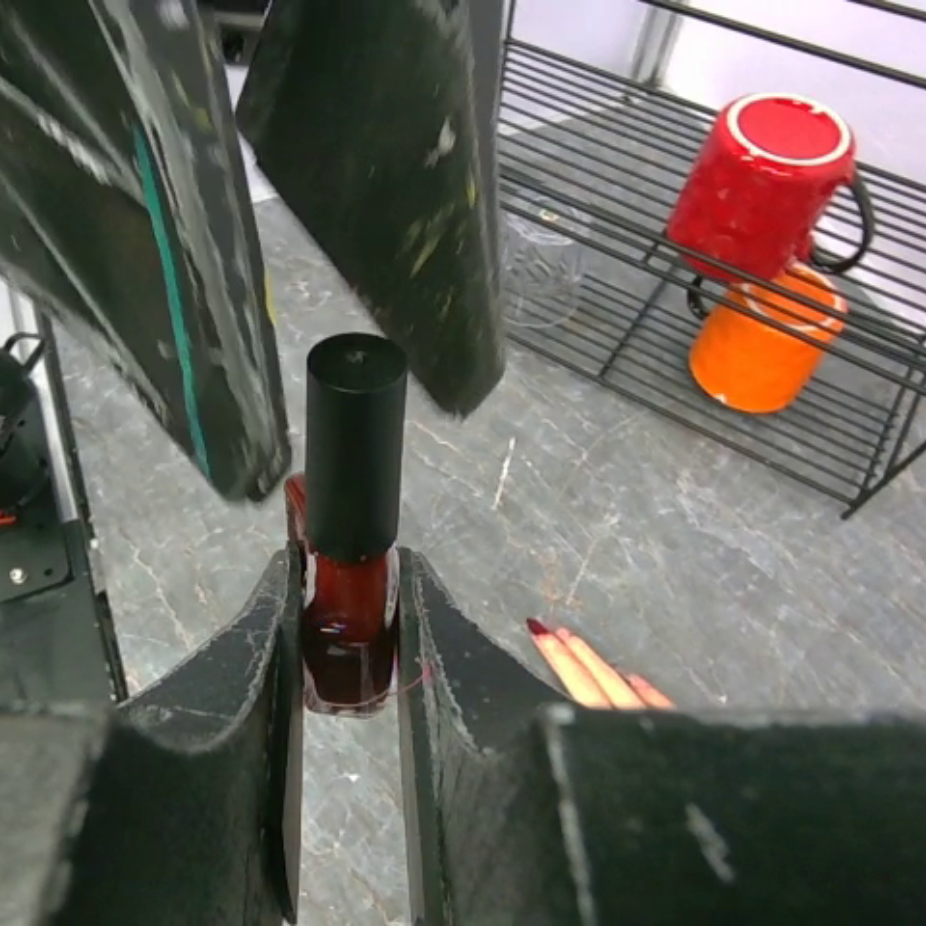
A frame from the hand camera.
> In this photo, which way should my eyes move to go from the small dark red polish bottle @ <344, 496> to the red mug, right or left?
right
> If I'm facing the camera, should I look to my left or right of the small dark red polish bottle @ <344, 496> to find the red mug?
left
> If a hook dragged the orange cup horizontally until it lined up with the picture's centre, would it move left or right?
left
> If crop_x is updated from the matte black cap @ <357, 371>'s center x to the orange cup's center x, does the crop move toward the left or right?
right
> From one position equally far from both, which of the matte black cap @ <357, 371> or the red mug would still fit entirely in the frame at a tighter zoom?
the matte black cap
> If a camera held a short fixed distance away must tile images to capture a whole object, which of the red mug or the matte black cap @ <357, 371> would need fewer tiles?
the matte black cap
